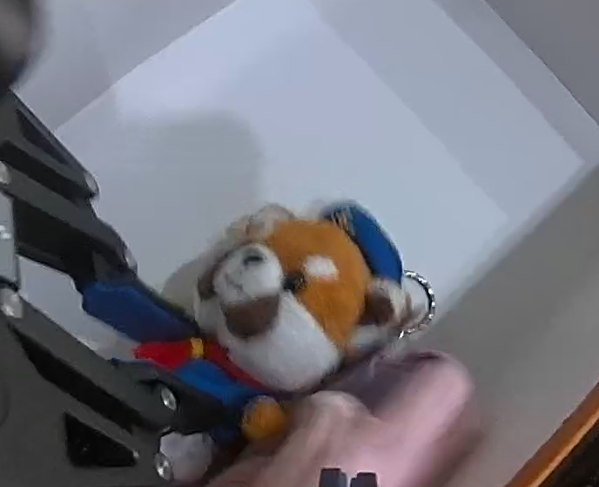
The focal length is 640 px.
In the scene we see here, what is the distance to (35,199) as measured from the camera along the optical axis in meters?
0.147

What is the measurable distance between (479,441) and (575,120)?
173 mm

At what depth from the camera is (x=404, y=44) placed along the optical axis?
0.986 ft

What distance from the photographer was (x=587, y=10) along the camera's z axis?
26.7 centimetres

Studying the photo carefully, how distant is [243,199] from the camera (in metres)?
0.273

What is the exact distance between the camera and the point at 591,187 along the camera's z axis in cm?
29.5

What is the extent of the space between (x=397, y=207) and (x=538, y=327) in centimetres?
7.9

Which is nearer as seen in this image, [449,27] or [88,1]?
[88,1]

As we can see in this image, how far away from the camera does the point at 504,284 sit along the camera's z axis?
0.910 feet

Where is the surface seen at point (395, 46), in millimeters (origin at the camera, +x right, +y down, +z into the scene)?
(43, -93, 300)

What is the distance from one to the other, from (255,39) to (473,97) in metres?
0.103

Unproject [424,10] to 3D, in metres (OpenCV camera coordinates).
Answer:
(0.059, -0.115, 0.307)

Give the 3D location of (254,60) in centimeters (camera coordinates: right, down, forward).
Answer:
(-2.1, -8.2, 28.9)

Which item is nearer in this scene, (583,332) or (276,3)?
(583,332)

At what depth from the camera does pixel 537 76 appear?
0.308 metres

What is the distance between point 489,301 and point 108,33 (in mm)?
194

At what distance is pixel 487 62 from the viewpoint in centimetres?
30.5

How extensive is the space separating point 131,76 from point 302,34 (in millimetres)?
79

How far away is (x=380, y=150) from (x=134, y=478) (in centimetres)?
18.9

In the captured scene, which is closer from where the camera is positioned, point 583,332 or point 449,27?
point 583,332

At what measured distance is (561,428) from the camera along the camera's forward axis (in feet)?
0.630
